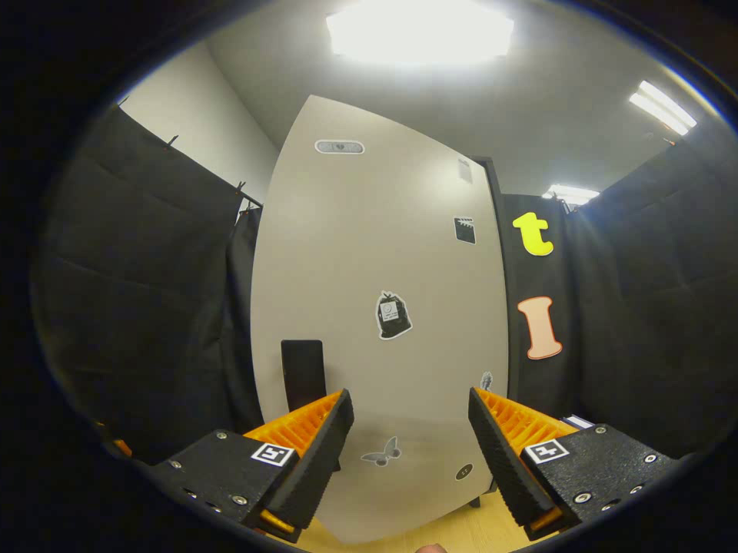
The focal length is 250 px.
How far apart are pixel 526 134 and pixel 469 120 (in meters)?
0.520

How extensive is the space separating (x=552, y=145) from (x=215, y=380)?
2889 millimetres

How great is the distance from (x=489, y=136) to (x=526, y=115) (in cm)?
42.1

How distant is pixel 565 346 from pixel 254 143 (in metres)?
2.658

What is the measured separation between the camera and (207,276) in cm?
90.0

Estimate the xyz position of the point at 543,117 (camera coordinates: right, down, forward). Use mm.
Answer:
(1258, -1439, 1125)

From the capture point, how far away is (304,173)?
0.693 ft

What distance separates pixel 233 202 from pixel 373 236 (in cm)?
111.6

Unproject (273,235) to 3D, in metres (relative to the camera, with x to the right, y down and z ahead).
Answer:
(-0.079, -0.038, 0.188)

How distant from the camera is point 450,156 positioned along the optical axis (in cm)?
34.2

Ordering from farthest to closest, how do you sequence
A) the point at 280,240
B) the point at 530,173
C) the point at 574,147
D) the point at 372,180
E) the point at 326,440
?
1. the point at 530,173
2. the point at 574,147
3. the point at 372,180
4. the point at 280,240
5. the point at 326,440

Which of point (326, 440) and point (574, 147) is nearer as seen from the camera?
point (326, 440)

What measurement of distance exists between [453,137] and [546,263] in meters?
1.567

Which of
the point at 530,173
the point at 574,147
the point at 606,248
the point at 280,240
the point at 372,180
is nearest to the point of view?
the point at 280,240

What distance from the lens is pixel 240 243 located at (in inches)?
37.92

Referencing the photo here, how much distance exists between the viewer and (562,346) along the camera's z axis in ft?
2.267

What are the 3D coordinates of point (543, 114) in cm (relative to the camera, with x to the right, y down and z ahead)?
(123.4, -144.9, 109.8)

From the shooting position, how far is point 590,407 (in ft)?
1.739

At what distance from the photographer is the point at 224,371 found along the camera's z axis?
0.773 m

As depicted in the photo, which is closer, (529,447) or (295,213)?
(529,447)

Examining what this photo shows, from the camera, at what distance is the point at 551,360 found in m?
0.688

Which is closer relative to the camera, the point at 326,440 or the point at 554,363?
the point at 326,440

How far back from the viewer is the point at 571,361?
663mm
